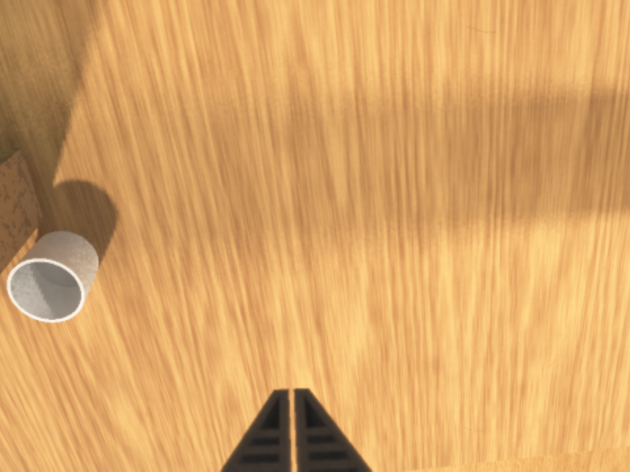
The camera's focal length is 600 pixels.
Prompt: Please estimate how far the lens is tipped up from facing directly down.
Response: 28°

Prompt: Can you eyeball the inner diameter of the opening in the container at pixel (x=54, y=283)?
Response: 1.4 in

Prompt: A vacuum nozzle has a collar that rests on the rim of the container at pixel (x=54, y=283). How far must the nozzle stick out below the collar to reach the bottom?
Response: 1.2 in

